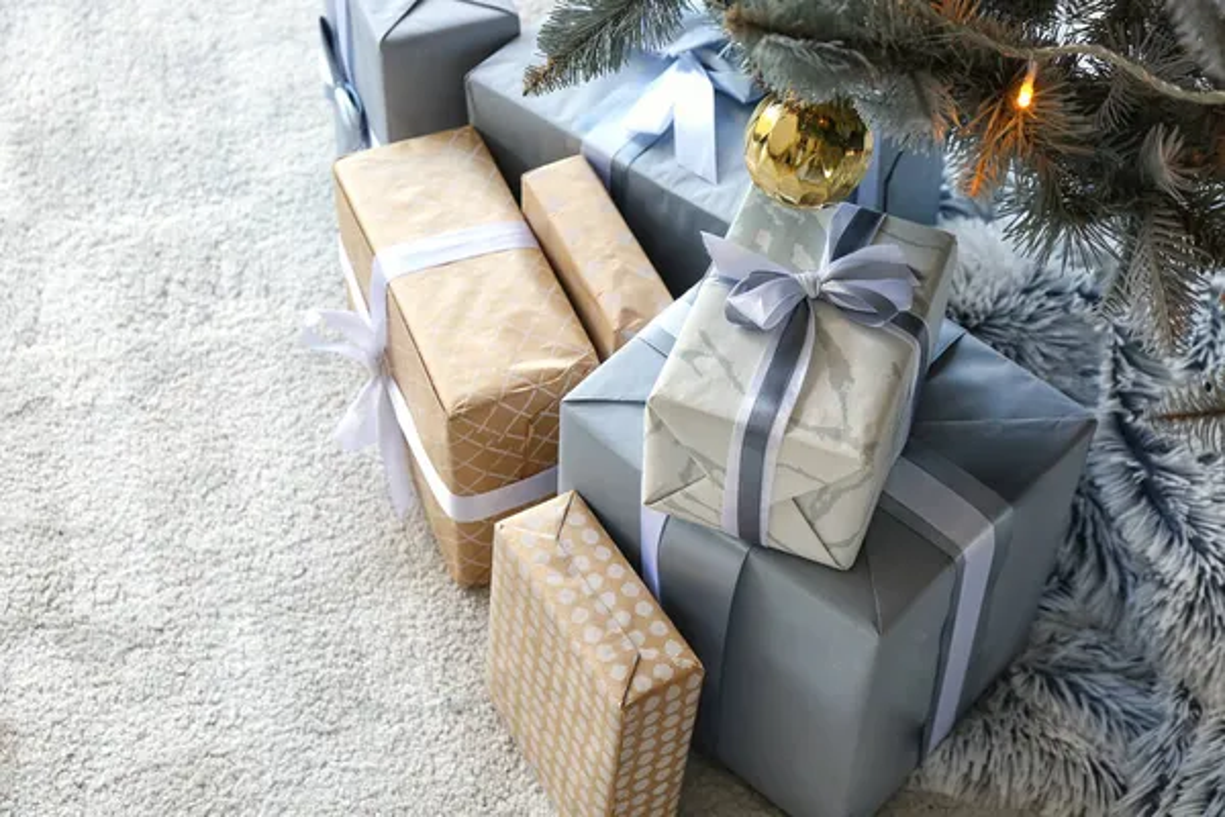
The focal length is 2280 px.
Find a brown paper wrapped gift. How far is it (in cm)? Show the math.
Location: (462, 331)
Endpoints: (417, 139), (486, 581)
Apparent size = √((486 − 417)² + (581 − 139)²) = 447 px
Physical size ≈ 34.3 cm
Depth = focal length × physical size ÷ apparent size = 2280 × 34.3 ÷ 447 = 175.0 cm
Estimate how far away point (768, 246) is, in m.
1.539
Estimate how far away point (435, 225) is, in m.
1.810
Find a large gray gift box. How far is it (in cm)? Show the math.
Location: (652, 160)
Endpoints: (468, 111), (934, 221)
Apparent size = √((934 − 468)² + (221 − 111)²) = 479 px
Physical size ≈ 38.5 cm
Depth = focal length × physical size ÷ apparent size = 2280 × 38.5 ÷ 479 = 183.3 cm
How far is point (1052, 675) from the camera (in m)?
1.735
